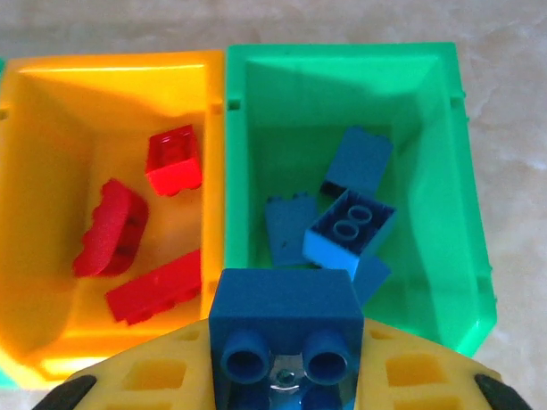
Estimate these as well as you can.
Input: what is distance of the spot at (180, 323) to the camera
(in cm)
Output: 22.6
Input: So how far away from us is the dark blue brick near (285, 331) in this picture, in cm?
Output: 6.9
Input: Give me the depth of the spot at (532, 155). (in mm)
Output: 250
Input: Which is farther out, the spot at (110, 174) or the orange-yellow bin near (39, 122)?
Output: spot at (110, 174)
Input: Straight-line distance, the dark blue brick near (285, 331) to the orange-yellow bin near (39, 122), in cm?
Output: 20.0
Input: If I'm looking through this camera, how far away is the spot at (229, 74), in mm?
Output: 180
